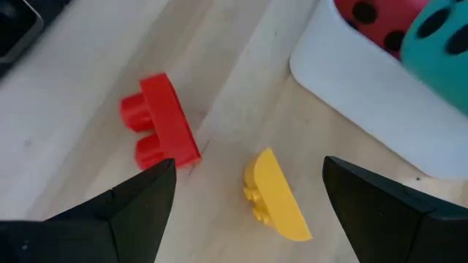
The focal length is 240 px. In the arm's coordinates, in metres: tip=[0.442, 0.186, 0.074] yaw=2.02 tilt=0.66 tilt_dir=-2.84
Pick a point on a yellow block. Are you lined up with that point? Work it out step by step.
Yellow block: at (274, 196)
Where the gripper would land, going straight down: (235, 182)
Error right in the picture ≈ 0.021 m
Error up in the picture ≈ -0.011 m
Picture right, in the arm's axes = (cos(yaw), sin(yaw)) = (cos(2.02), sin(2.02)) = (-0.434, 0.901)
Picture up, in the arm's axes = (-sin(yaw), cos(yaw)) = (-0.901, -0.434)
Move = error right × picture right + error up × picture up = 0.021 × (-0.434, 0.901) + (-0.011) × (-0.901, -0.434) = (0.001, 0.024) m
Goal = tip + move = (0.442, 0.186) + (0.001, 0.024) = (0.443, 0.210) m
Distance to move = √(0.001² + 0.024²) = 0.024 m
Lined up (within 0.02 m)? 0.024 ≥ 0.02, so no
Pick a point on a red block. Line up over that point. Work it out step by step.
Red block: at (157, 124)
Where the gripper would land, going straight down: (235, 182)
Error right in the picture ≈ -0.053 m
Error up in the picture ≈ 0.032 m
Picture right, in the arm's axes = (cos(yaw), sin(yaw)) = (cos(2.02), sin(2.02)) = (-0.434, 0.901)
Picture up, in the arm's axes = (-sin(yaw), cos(yaw)) = (-0.901, -0.434)
Move = error right × picture right + error up × picture up = -0.053 × (-0.434, 0.901) + 0.032 × (-0.901, -0.434) = (-0.006, -0.062) m
Goal = tip + move = (0.442, 0.186) + (-0.006, -0.062) = (0.436, 0.124) m
Distance to move = √((-0.006)² + (-0.062)²) = 0.062 m
Lined up to begin with (within 0.02 m)? 0.062 ≥ 0.02, so no
